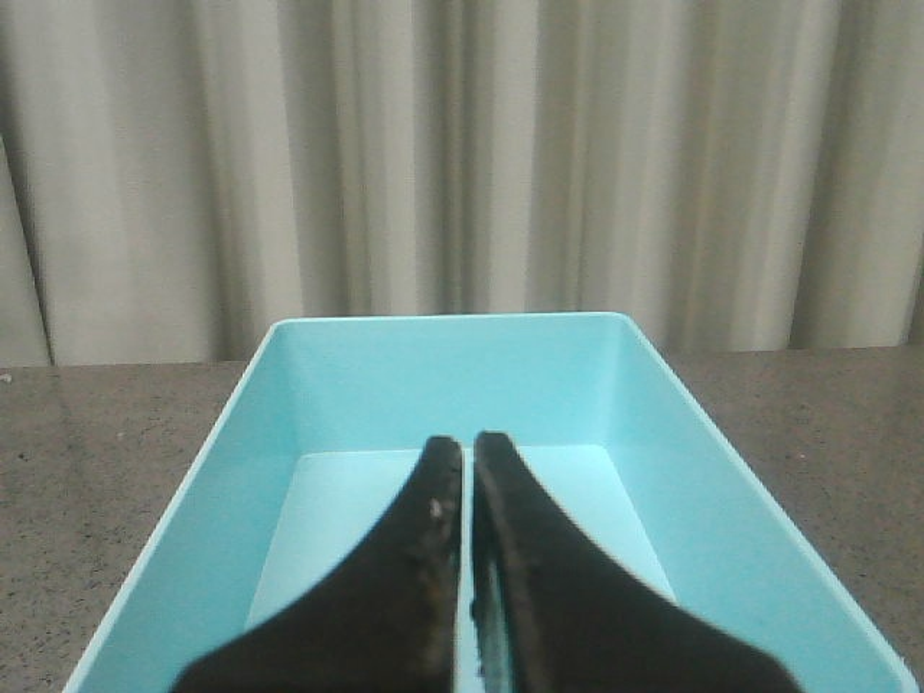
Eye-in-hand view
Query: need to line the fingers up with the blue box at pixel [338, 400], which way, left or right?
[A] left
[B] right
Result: A
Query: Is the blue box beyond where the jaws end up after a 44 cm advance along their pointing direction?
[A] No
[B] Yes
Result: A
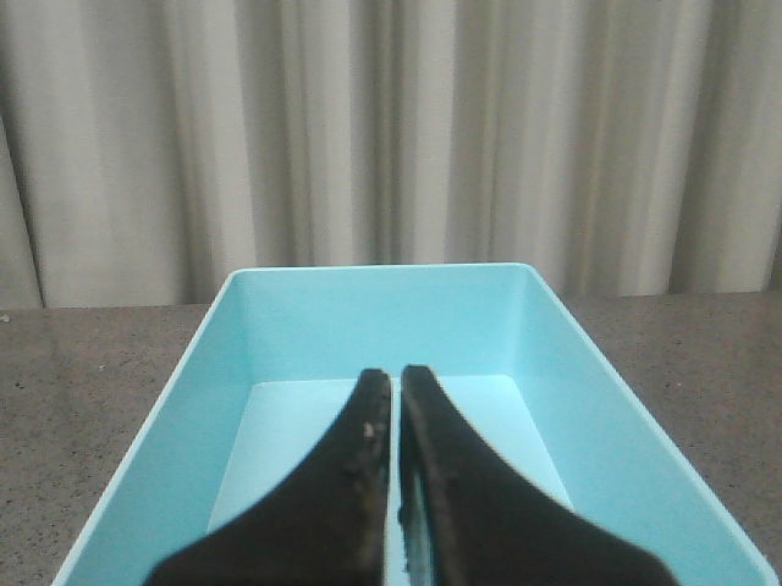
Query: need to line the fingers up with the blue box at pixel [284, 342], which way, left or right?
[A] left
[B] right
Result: A
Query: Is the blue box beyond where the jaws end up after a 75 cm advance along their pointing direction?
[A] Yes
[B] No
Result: B
